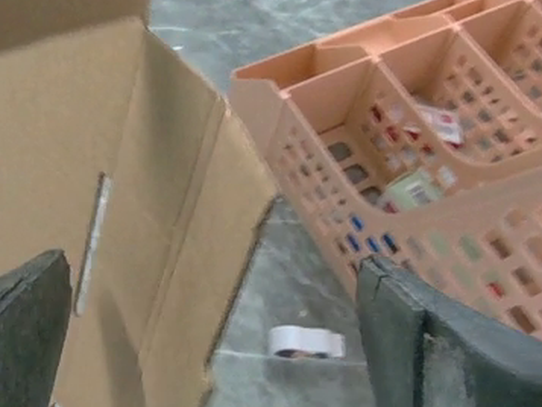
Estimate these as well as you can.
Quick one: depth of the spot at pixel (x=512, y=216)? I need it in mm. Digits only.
273
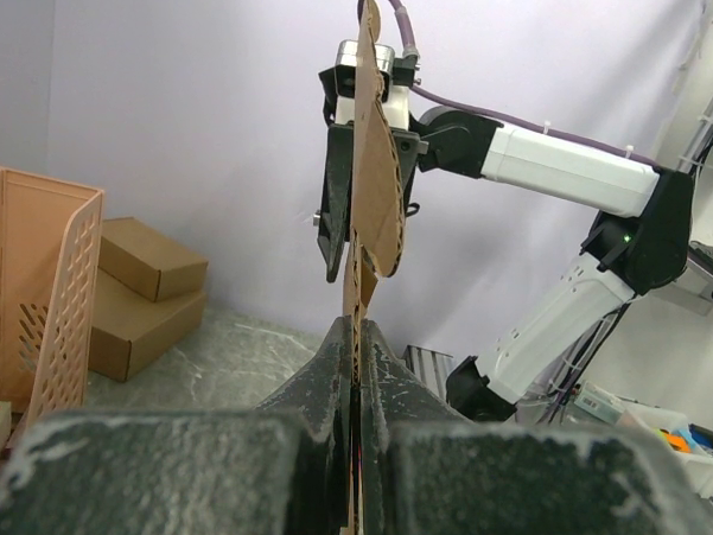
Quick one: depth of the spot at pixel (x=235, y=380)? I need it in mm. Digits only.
664
